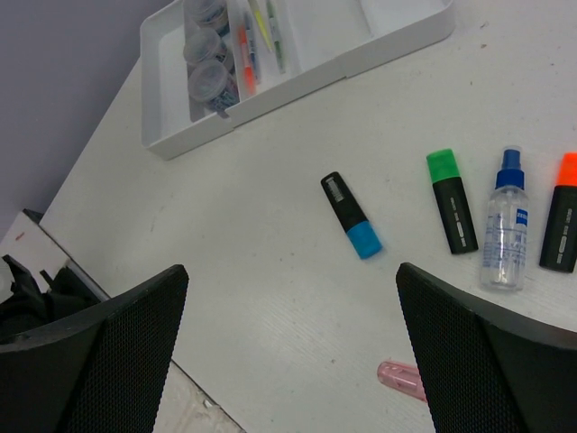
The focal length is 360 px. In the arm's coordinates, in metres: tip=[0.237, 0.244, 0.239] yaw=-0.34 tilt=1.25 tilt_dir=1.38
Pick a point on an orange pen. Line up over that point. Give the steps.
Orange pen: pixel (249, 76)
Spot straight below the gripper: (394, 312)
Gap right in the image ≈ -0.168 m
Gap up in the image ≈ 0.333 m
Image right, in the arm's axes = (cos(yaw), sin(yaw)) = (cos(-0.34), sin(-0.34)) = (0.943, -0.333)
Image up, in the arm's axes = (-sin(yaw), cos(yaw)) = (0.333, 0.943)
Move = gap right × image right + gap up × image up = -0.168 × (0.943, -0.333) + 0.333 × (0.333, 0.943) = (-0.048, 0.370) m
New position = tip + move = (0.237, 0.244) + (-0.048, 0.370) = (0.189, 0.614) m
Distance to move = √((-0.048)² + 0.370²) = 0.373 m
Already lined up (within 0.02 m)? 0.373 ≥ 0.02, so no
